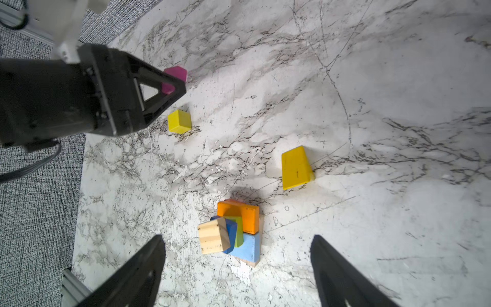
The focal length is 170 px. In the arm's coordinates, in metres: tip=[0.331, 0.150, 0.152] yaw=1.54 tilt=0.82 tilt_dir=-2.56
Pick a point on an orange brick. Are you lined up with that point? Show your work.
Orange brick: at (231, 208)
Where the gripper would land if it went straight down: (296, 209)
Gap right in the picture ~ -0.077 m
Gap up in the picture ~ -0.001 m
Picture right, in the arm's axes = (cos(yaw), sin(yaw)) = (cos(1.54), sin(1.54)) = (0.031, 1.000)
Picture up, in the arm's axes = (-sin(yaw), cos(yaw)) = (-1.000, 0.031)
Move = gap right * picture right + gap up * picture up = -0.077 * (0.031, 1.000) + (-0.001) * (-1.000, 0.031) = (-0.001, -0.077) m
New position = tip + move = (0.331, 0.150) + (-0.001, -0.077) = (0.330, 0.073) m
Length of the move = sqrt((-0.001)**2 + (-0.077)**2) = 0.077 m
Lined up (within 0.02 m)? 0.077 >= 0.02, so no
